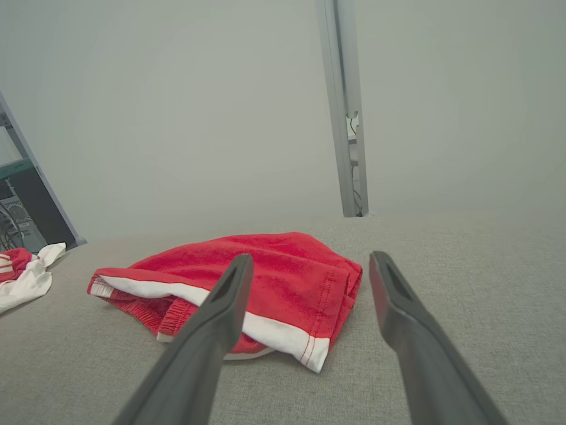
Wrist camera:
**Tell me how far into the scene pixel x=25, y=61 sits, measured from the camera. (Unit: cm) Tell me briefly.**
From the lens, pixel x=25, y=61 is about 85.5 centimetres away.

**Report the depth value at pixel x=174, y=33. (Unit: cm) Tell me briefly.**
The z-distance from the camera to pixel x=174, y=33 is 72.5 centimetres.

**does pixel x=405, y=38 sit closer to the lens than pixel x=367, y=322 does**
no

